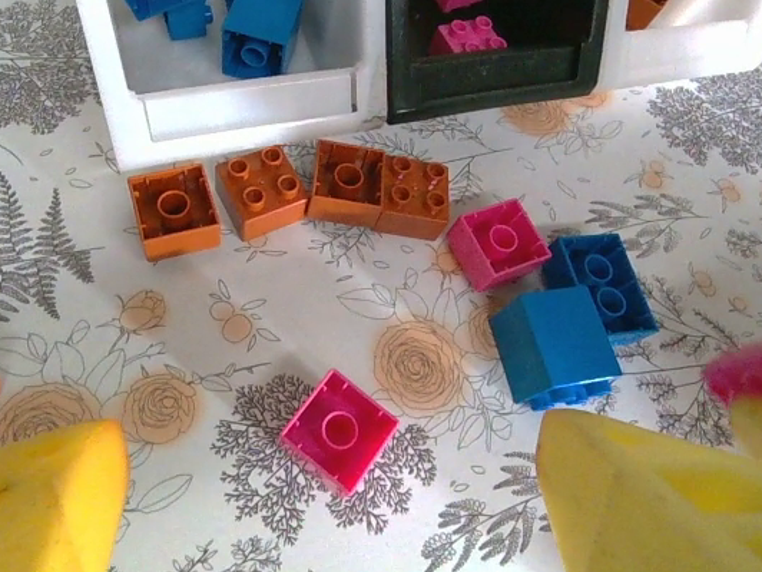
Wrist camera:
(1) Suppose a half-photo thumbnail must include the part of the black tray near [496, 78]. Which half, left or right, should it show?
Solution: right
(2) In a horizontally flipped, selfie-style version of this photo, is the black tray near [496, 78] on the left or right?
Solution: left
